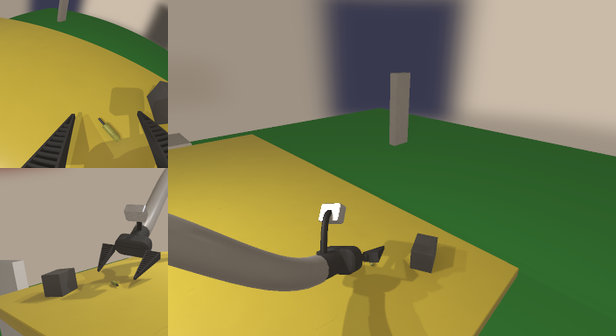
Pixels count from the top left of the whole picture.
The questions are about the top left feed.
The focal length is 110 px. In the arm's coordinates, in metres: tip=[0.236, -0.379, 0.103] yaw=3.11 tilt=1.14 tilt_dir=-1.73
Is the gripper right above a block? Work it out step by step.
Block: pixel (166, 103)
Where the gripper would land if lowered straight down: (102, 121)
Gap right in the image ≈ 0.113 m
Gap up in the image ≈ 0.021 m
Image right, in the arm's axes = (cos(yaw), sin(yaw)) = (cos(3.11), sin(3.11)) = (-1.000, 0.032)
Image up, in the arm's axes = (-sin(yaw), cos(yaw)) = (-0.032, -1.000)
Move = gap right × image right + gap up × image up = 0.113 × (-1.000, 0.032) + 0.021 × (-0.032, -1.000) = (-0.114, -0.017) m
Goal = tip + move = (0.236, -0.379) + (-0.114, -0.017) = (0.122, -0.396) m
Distance to move = √((-0.114)² + (-0.017)²) = 0.115 m
Lined up (within 0.02 m)? 0.115 ≥ 0.02, so no
